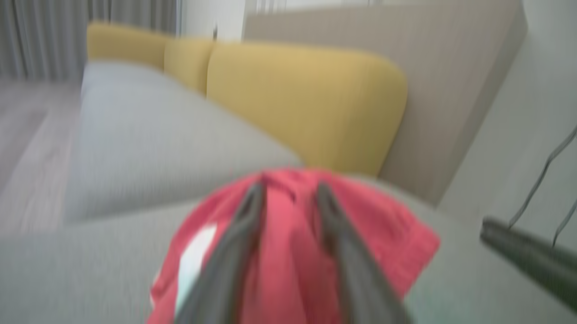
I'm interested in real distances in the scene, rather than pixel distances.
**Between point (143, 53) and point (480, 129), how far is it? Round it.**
approx. 105 inches

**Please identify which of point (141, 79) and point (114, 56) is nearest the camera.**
point (141, 79)

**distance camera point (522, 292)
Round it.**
approx. 12 inches

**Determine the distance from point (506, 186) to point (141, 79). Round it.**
approx. 71 inches

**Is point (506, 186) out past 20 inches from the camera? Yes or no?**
yes

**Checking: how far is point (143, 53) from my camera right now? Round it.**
approx. 82 inches

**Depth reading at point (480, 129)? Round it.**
approx. 31 inches

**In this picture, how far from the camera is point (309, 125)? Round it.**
approx. 28 inches

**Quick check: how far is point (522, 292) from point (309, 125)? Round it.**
approx. 24 inches

